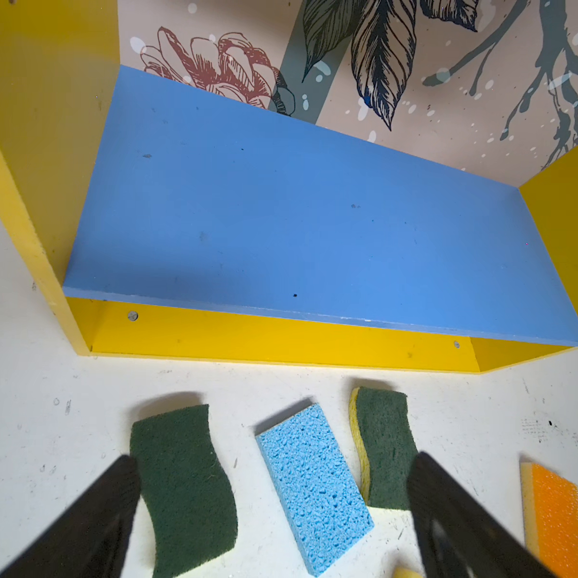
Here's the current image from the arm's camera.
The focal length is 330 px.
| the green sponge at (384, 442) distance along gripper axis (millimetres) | 176 |
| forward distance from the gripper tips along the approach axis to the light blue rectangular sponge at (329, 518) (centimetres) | 12 |
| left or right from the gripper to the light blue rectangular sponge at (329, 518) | right |
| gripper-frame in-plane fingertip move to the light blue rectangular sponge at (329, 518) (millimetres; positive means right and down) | [55, 238] |
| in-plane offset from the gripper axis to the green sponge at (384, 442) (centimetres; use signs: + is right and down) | [12, 21] |
